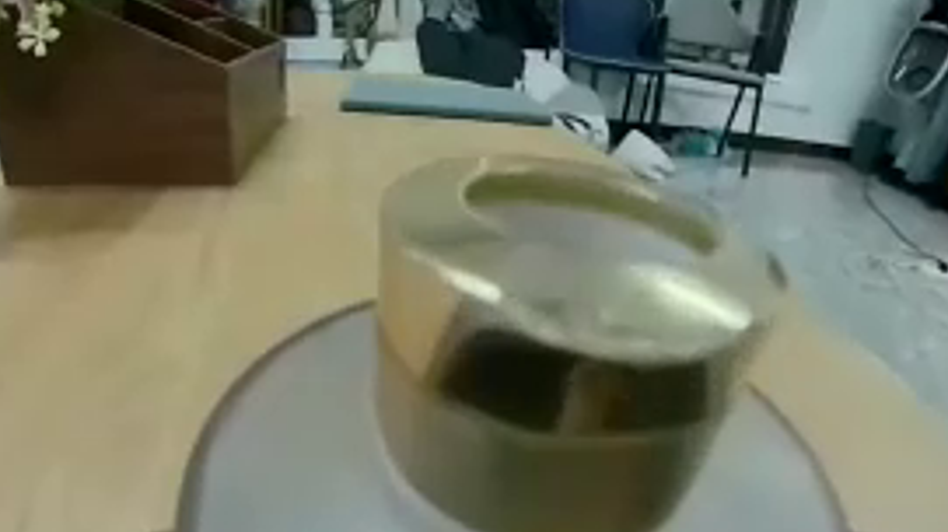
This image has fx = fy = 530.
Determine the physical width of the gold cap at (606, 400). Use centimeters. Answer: Approximately 4.8cm.
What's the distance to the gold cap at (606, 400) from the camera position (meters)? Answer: 0.062m, roughly.
